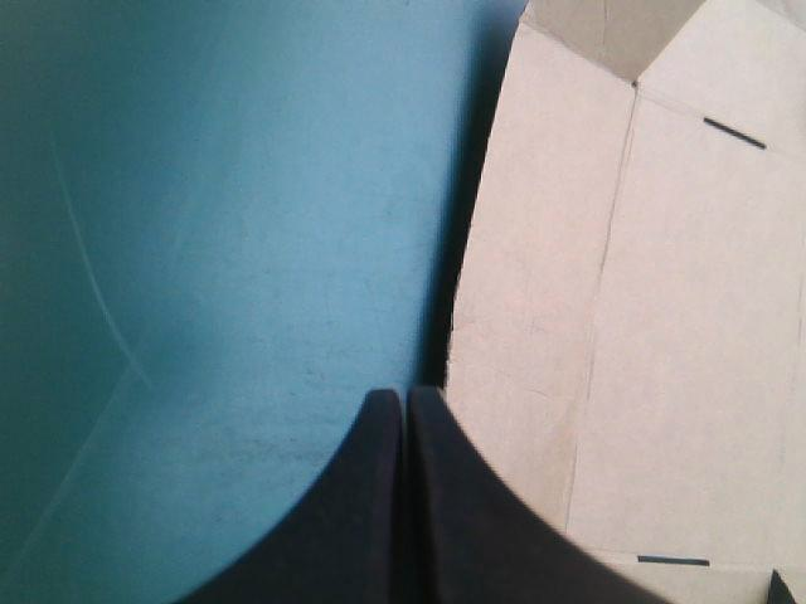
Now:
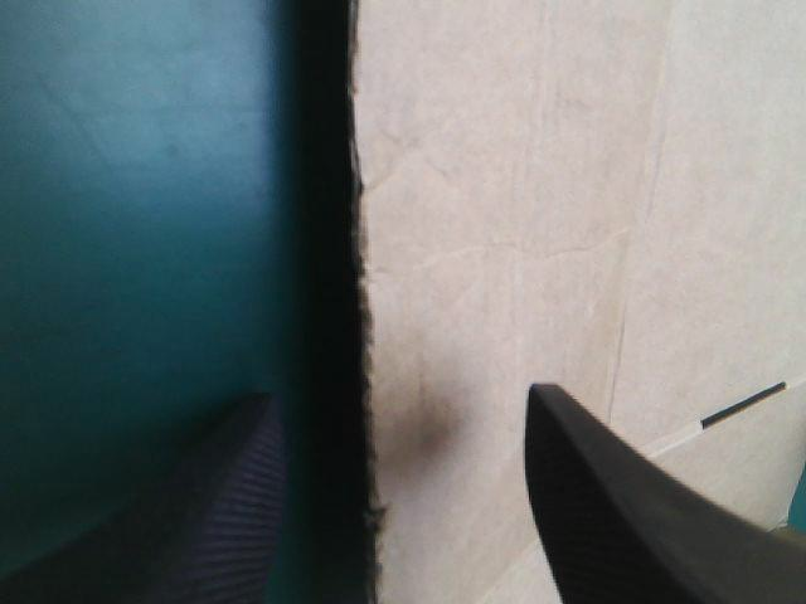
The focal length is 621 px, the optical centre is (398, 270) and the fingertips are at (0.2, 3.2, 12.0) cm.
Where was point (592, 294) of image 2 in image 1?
[551, 420]
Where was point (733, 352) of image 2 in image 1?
[658, 515]
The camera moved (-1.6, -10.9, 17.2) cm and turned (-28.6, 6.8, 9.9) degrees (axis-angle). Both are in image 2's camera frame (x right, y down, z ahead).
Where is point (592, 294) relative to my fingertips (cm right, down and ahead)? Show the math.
Same point in image 1: (551, 420)
Lens distortion: small
With the camera's turn undone = (551, 420) rotated by (28.6, -6.8, -9.9) degrees = (471, 82)
Shift in y = 82 - 294 = -212 px
Pixels from centre = 82 - 270 = -188 px
Depth = (focal length · move down - pixels from centre · move ahead) / shift = (621 · (-10.9) - (-188) · 17.2) / (-212) = (-6768.9 - (-3233.6)) / (-212) = -3535.3 / (-212) = 16.7 cm
Right of the camera = (x - centre x) · depth / focal length = (592 - 398) · 16.7 / 621 = 5.2 cm
Down from the camera = (y - centre y) · depth / focal length = (294 - 270) · 16.7 / 621 = 0.6 cm
Offset = (right, down, depth) - fingertips = (5.2, 0.6, 16.7) - (0.2, 3.2, 12.0) = (5.0, -2.6, 4.7) cm
Would the fingertips close on that exact spot? no
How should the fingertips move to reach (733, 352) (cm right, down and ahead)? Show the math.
Same point in image 1: (658, 515)
Lens distortion: small
With the camera's turn undone = (658, 515) rotated by (28.6, -6.8, -9.9) degrees = (573, 153)
Shift in y = 153 - 352 = -199 px
Pixels from centre = 153 - 270 = -117 px
Depth = (focal length · move down - pixels from centre · move ahead) / shift = (621 · (-10.9) - (-117) · 17.2) / (-199) = (-6768.9 - (-2012.4)) / (-199) = -4756.5 / (-199) = 23.9 cm
Right of the camera ≈ 12.7 cm
Down from the camera ≈ 3.1 cm
Offset = (right, down, depth) - fingertips = (12.7, 3.1, 23.9) - (0.2, 3.2, 12.0) = (12.5, -0.1, 11.9) cm
Would the fingertips close on that exact spot? no
